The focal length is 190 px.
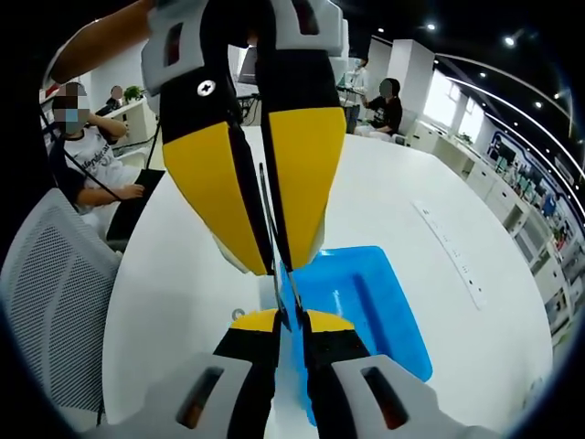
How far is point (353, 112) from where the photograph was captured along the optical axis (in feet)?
6.74

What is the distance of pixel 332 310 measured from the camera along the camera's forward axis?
20.3 centimetres

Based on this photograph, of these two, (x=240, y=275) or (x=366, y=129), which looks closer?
(x=240, y=275)

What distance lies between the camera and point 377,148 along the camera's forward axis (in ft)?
2.12

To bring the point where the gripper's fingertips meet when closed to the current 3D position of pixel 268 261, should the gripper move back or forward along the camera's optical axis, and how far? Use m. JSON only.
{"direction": "back", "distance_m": 0.063}

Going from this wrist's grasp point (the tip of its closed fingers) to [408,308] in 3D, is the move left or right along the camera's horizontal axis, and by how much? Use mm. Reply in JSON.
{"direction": "right", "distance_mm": 111}

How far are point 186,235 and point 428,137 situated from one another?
132.30 inches

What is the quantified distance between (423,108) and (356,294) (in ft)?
15.37

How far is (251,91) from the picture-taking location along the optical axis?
2.062ft

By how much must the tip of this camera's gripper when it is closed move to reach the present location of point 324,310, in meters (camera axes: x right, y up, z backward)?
(0.029, -0.036, -0.077)

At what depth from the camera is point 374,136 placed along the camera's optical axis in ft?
5.89

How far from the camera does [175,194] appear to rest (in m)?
0.32

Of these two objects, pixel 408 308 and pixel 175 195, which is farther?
pixel 175 195

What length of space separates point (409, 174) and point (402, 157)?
0.504ft

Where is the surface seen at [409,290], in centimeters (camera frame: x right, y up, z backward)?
(16.6, -9.6, -23.3)

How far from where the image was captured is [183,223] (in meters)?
0.27

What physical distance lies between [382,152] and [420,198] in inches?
10.78

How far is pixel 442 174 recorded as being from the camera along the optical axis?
63.0 cm

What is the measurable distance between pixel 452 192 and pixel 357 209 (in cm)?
48.1

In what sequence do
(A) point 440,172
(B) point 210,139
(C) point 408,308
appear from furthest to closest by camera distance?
(A) point 440,172 → (C) point 408,308 → (B) point 210,139

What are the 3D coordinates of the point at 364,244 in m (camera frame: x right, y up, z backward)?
(0.109, -0.032, -0.288)

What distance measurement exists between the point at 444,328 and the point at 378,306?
0.13 meters

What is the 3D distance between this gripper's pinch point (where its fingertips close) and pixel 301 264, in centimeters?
8.1

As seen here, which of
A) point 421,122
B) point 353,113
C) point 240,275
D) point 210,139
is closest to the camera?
point 210,139

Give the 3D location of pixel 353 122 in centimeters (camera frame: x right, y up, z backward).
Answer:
(76.5, 132.8, -219.4)

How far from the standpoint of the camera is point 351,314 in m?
0.20

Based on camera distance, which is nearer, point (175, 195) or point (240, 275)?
point (240, 275)
